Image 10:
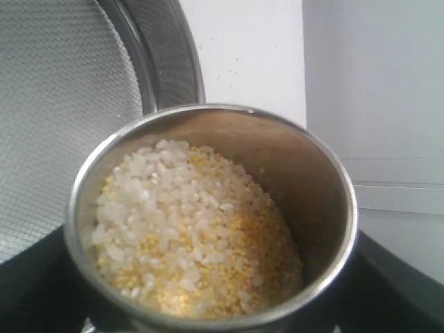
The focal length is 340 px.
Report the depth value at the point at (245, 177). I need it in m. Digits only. 0.116
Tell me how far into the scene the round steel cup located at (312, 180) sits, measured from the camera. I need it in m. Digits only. 0.103
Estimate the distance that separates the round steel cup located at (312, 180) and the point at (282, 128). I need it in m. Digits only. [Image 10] 0.018
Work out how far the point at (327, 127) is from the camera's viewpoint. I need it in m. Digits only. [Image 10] 0.838
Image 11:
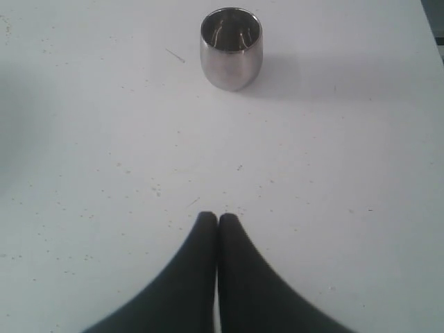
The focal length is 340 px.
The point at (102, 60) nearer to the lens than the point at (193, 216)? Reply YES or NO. NO.
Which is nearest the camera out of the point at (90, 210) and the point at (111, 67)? point at (90, 210)
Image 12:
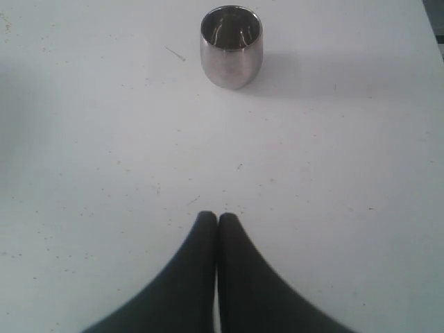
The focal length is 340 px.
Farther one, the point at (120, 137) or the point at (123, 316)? point at (120, 137)
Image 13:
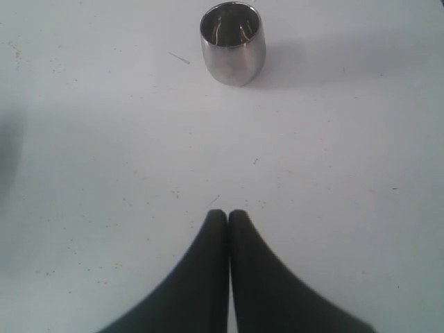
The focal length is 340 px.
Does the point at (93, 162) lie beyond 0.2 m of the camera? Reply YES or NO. YES.
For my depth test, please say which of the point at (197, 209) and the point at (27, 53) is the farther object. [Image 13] point at (27, 53)
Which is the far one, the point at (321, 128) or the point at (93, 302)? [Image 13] point at (321, 128)
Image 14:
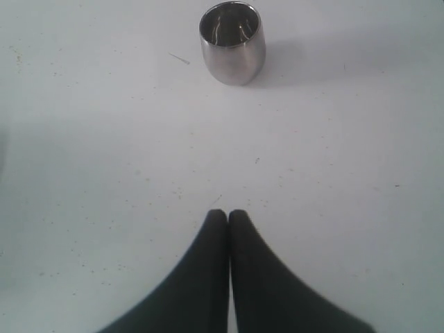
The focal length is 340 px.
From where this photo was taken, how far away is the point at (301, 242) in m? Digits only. 0.333
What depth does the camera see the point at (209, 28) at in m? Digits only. 0.393
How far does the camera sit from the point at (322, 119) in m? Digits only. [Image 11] 0.404
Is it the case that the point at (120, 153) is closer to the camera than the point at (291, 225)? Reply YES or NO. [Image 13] NO.
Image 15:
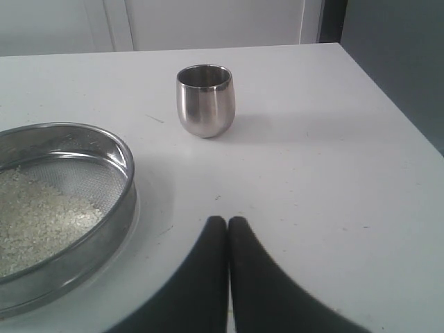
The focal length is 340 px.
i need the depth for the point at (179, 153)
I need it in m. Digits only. 0.417
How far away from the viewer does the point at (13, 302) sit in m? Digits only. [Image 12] 0.333
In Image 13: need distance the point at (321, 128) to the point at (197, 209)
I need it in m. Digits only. 0.166
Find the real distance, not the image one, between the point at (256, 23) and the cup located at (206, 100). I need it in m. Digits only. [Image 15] 0.747
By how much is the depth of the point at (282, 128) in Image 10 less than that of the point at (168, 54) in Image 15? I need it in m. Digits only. 0.581
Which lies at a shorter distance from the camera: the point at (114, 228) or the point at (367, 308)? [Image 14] point at (367, 308)
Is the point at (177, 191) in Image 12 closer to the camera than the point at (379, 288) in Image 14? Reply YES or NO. NO.
